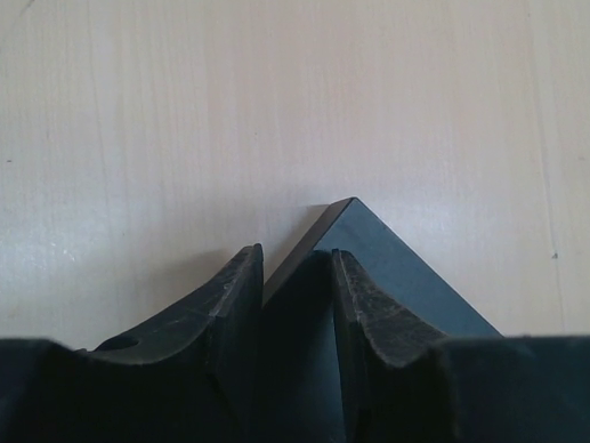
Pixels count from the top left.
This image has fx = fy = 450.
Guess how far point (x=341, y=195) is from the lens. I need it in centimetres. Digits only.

17.4

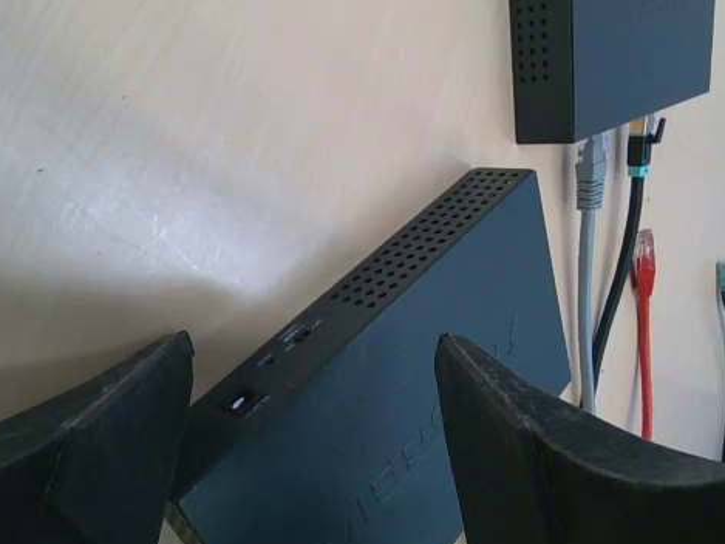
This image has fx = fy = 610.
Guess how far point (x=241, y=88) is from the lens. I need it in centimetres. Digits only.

15.6

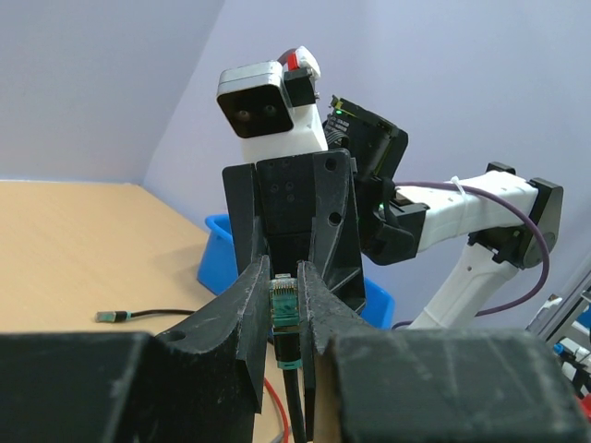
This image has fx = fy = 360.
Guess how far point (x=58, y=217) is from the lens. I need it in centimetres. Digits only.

63.4

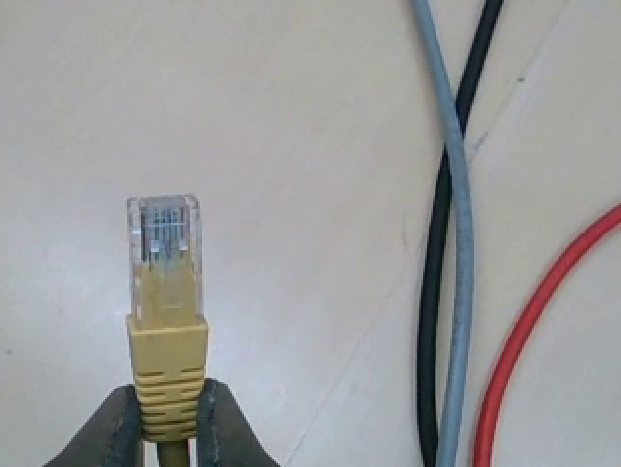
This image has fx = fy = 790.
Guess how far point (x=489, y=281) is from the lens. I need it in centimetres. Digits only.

30.0

